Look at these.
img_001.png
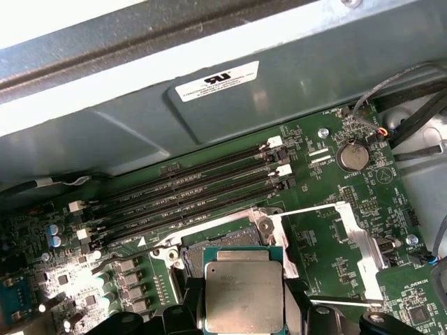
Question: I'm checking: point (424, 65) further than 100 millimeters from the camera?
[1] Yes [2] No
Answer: 1

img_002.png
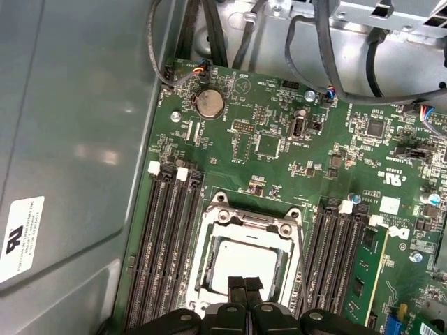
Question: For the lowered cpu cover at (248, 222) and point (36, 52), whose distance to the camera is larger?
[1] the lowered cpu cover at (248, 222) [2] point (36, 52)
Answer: 1

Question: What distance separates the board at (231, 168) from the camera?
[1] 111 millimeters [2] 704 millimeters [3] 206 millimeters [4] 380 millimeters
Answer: 3

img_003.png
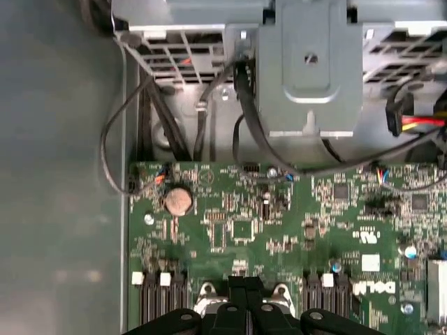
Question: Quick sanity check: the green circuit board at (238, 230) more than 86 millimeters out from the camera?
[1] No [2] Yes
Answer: 2

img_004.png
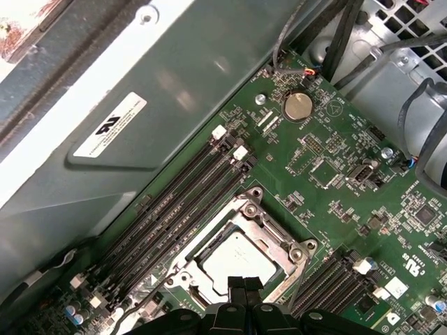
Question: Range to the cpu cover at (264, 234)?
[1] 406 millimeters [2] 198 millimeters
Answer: 2

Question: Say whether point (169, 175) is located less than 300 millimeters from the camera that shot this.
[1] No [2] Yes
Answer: 2

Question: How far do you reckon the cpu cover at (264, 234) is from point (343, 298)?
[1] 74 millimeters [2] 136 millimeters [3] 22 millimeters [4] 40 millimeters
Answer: 1

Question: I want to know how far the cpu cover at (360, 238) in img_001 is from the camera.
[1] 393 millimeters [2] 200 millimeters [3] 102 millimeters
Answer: 2

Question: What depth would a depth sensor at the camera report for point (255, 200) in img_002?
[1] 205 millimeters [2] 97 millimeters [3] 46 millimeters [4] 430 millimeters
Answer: 1

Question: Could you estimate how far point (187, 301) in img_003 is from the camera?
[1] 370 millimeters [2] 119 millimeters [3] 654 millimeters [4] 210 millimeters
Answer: 4

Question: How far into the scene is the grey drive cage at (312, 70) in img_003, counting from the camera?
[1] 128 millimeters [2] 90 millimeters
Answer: 1

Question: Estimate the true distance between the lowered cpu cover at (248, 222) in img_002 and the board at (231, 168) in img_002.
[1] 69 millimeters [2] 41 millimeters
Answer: 2

